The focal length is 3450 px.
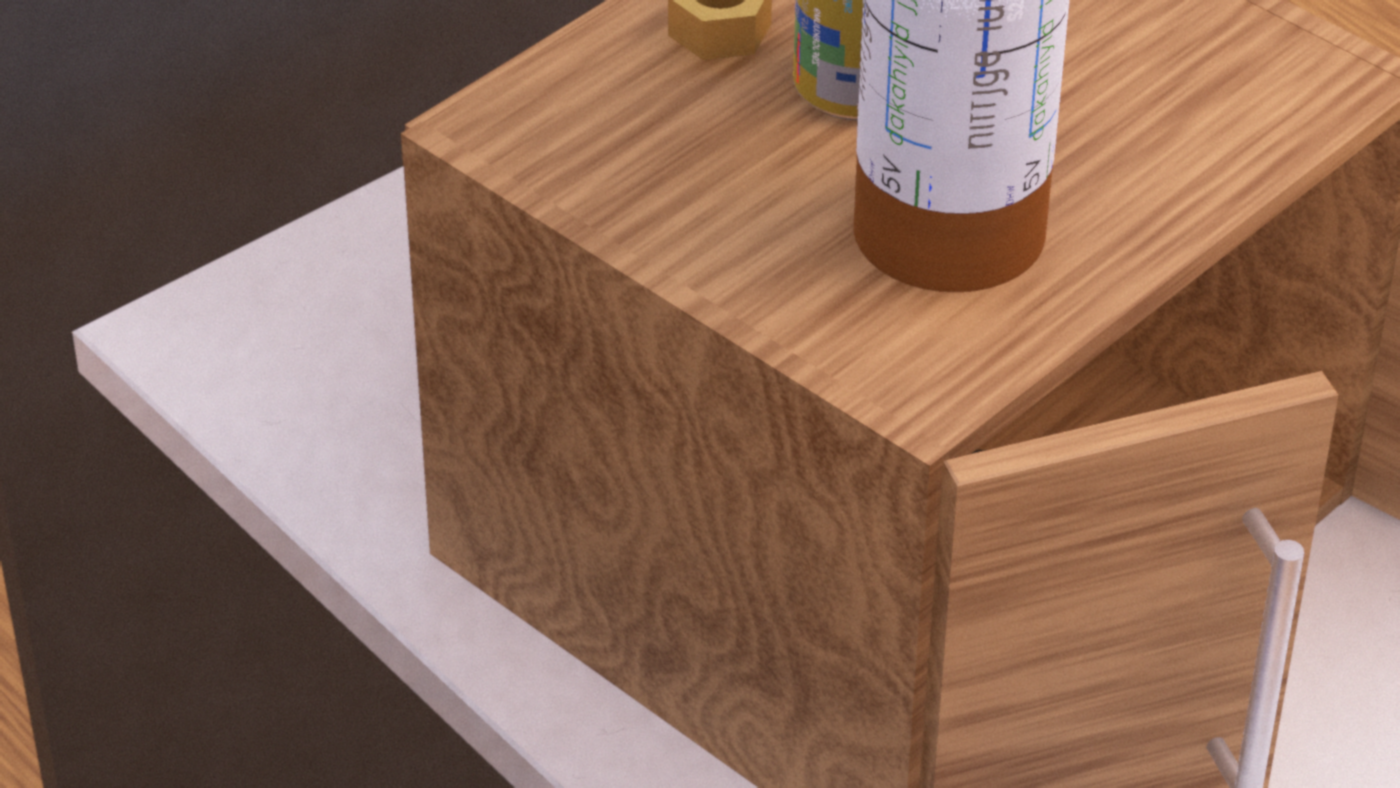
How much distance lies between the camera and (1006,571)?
1296 mm

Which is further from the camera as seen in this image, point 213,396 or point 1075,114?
point 213,396

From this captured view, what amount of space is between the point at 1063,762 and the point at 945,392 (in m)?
0.18

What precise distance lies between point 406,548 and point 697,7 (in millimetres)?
299

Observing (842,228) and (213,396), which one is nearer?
(842,228)

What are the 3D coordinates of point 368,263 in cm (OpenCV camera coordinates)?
(-16.5, -6.5, 171.5)

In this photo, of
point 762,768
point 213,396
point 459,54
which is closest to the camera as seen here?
point 762,768

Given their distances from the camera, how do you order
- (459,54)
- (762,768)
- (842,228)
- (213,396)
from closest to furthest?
(842,228) → (762,768) → (213,396) → (459,54)

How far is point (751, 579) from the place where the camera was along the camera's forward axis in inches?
54.56

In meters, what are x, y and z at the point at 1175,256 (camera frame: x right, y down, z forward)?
(0.186, -0.054, 1.349)

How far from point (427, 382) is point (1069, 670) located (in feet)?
1.04

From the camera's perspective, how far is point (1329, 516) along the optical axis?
5.209 ft

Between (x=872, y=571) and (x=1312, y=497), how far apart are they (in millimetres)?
172

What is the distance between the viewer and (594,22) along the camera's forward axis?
1.46 meters

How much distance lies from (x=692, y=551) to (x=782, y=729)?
8.6cm

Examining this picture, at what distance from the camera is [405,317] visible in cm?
168.6

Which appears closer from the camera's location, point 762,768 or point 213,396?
point 762,768

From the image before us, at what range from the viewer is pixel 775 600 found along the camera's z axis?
1381mm

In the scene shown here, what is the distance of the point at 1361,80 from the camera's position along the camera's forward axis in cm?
143.2

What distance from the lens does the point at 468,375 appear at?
4.796 ft

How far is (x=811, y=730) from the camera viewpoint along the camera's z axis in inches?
55.59

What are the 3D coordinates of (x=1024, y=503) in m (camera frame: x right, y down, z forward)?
(0.120, 0.040, 1.274)

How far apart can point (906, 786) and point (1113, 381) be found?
32.4 cm
